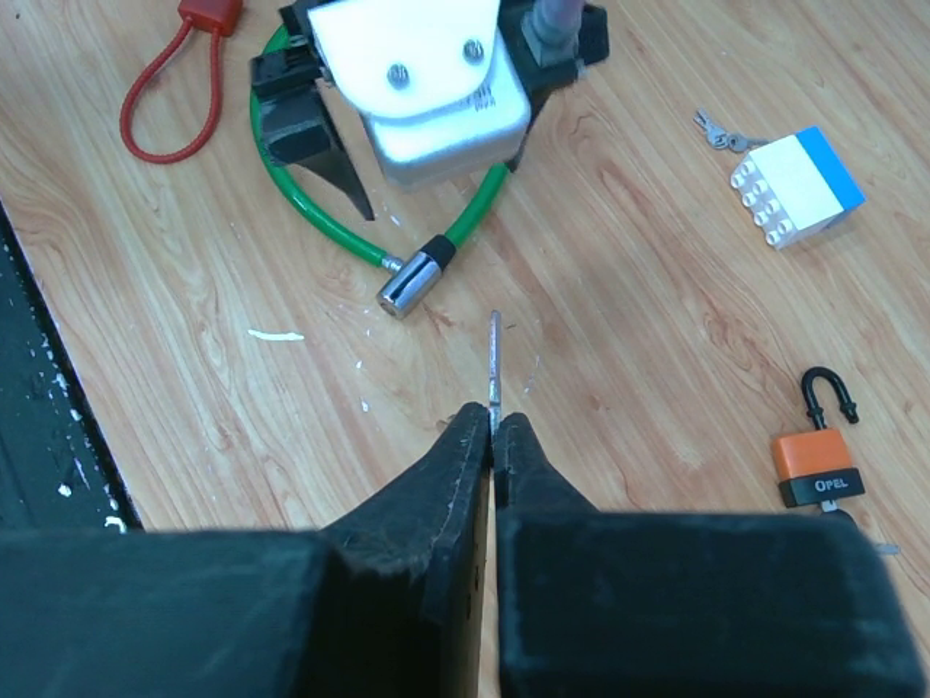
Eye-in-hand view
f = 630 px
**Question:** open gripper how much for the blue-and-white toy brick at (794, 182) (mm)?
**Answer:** About 67 mm, judging by the image.

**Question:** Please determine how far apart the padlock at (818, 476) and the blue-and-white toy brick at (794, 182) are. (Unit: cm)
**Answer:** It comes to 19.3 cm.

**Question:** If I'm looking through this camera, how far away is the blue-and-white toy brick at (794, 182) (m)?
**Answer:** The blue-and-white toy brick at (794, 182) sits about 0.415 m away.

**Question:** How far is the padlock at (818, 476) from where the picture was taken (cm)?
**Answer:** That's 36.7 cm.

